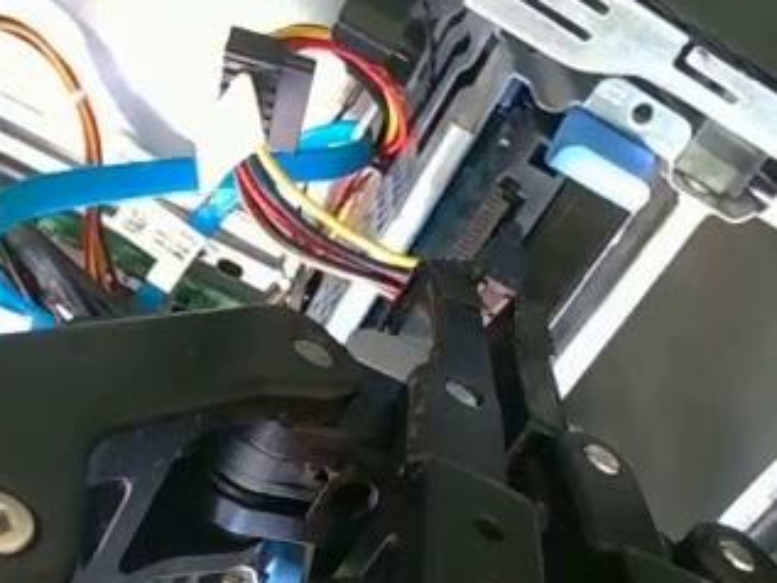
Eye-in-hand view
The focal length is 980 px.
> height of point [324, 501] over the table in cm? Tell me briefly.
Point [324, 501] is 22.3 centimetres above the table.
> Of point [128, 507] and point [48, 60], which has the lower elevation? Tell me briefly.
Of point [128, 507] and point [48, 60], point [48, 60] is lower.
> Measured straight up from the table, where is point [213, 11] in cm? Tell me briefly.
Measured up from the table, point [213, 11] is at 0.0 centimetres.
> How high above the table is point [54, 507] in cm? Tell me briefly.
Relative to the table, the height of point [54, 507] is 25.2 centimetres.
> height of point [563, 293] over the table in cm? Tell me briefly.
Point [563, 293] is 15.4 centimetres above the table.
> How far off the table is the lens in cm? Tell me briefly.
The lens's height over the table is 31.2 centimetres.
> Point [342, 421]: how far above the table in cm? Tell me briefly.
Relative to the table, the height of point [342, 421] is 21.8 centimetres.
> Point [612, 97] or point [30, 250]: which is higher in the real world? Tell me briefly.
The one that's higher is point [612, 97].
